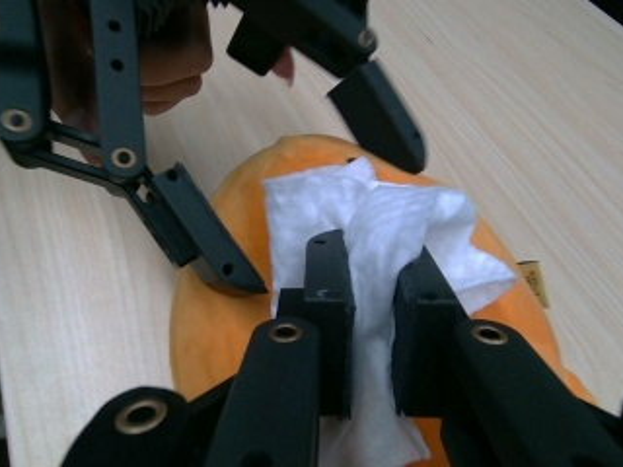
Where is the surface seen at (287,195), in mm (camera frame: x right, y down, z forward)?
(-6, -9, 104)

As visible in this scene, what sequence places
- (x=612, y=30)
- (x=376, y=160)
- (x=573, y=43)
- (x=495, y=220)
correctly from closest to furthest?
(x=376, y=160)
(x=495, y=220)
(x=573, y=43)
(x=612, y=30)

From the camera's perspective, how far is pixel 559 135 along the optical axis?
12.79 inches

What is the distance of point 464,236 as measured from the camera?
0.353ft

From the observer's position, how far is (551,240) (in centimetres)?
26.2

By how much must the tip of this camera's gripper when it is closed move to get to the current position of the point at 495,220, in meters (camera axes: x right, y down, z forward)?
(0.105, -0.014, 0.151)

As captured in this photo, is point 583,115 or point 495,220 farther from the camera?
point 583,115

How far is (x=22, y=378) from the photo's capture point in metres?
0.173

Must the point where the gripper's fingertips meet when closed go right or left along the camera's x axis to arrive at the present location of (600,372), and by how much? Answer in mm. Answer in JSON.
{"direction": "right", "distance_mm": 140}

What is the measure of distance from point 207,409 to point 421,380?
0.037 meters

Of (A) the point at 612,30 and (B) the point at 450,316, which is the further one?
(A) the point at 612,30

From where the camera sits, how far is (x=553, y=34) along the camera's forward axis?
41.7cm

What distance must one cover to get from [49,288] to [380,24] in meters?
0.329

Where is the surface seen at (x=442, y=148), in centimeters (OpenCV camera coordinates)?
(9.2, -5.9, 29.4)

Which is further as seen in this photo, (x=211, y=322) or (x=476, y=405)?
(x=211, y=322)

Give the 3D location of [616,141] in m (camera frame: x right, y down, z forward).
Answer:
(0.245, -0.074, 0.333)

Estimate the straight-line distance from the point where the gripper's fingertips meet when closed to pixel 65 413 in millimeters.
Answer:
139

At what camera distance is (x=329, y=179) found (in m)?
0.103

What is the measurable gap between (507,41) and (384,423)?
416mm

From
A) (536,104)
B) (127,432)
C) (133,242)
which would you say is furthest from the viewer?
(536,104)

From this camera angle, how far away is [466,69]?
35.5cm

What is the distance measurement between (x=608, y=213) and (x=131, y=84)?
307 millimetres

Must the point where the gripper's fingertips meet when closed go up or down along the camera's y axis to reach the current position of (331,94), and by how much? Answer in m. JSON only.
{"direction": "up", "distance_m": 0.057}

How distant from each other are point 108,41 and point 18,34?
19 millimetres

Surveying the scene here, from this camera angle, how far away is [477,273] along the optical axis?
10.3 cm

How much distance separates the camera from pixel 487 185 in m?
0.281
